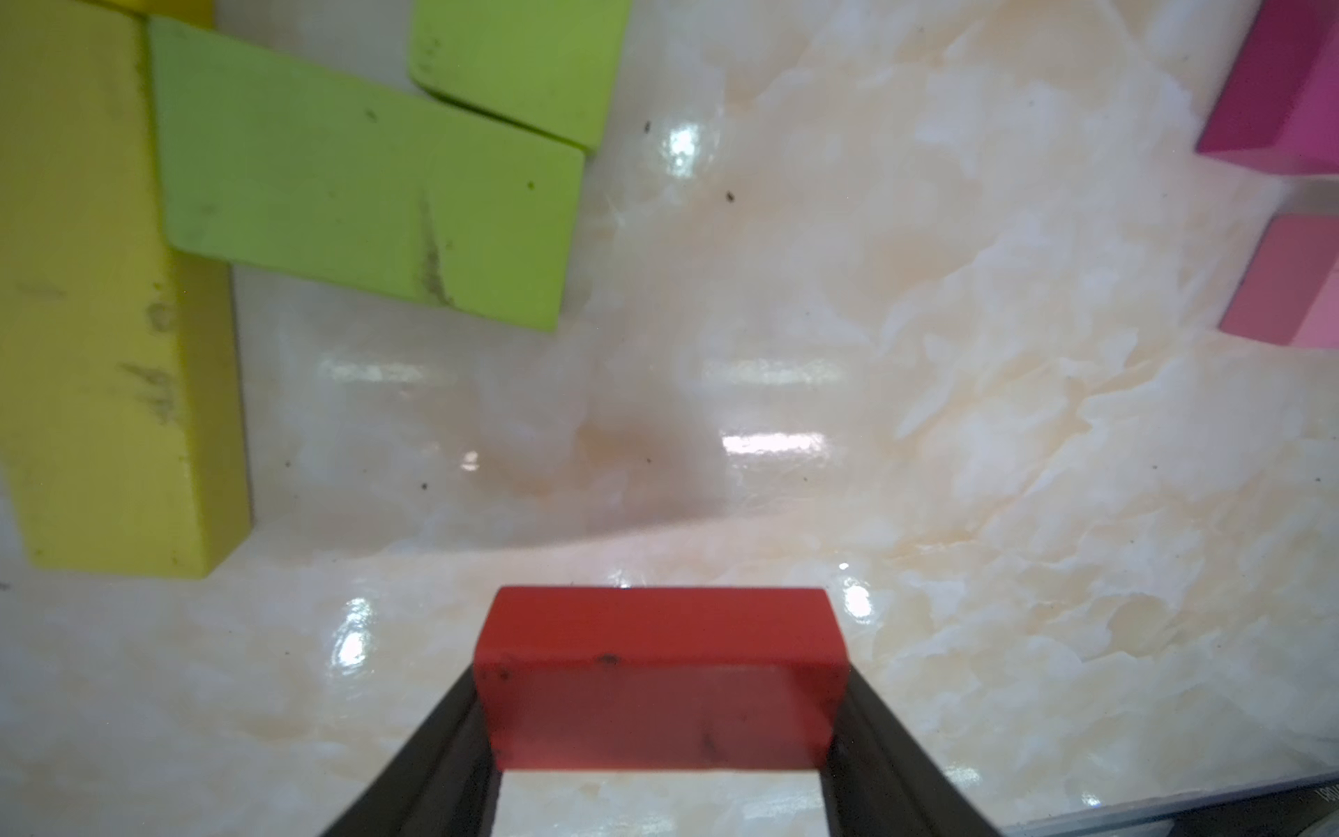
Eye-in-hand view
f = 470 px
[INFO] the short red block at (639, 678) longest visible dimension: 6 centimeters
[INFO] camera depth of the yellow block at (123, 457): 8 centimeters
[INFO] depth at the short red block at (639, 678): 7 centimeters
